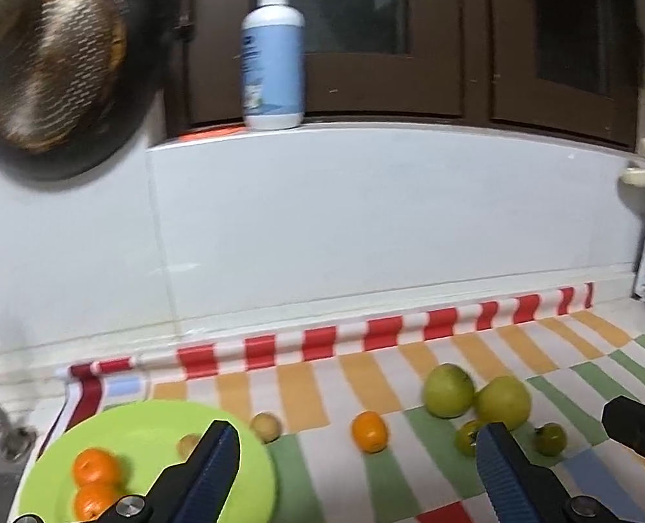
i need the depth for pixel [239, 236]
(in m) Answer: 0.407
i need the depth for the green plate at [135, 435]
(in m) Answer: 0.316
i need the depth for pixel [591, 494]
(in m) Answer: 0.222
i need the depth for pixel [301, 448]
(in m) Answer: 0.312
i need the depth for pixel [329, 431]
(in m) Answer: 0.332
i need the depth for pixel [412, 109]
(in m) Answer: 0.470
